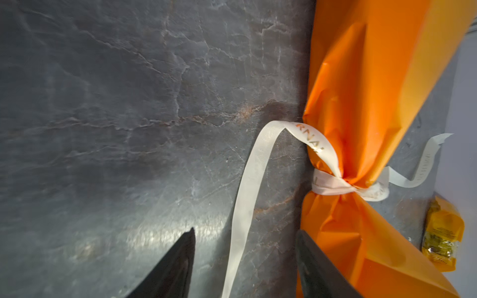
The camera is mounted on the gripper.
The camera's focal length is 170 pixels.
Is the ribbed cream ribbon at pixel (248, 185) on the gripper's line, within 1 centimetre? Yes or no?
no
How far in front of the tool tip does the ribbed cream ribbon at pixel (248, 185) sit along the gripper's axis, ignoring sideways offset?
3.0 inches
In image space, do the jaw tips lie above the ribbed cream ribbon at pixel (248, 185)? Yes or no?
no
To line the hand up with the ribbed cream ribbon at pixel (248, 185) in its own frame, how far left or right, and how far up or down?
0.3 inches right, 0.9 inches down
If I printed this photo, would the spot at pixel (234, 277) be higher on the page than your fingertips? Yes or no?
no
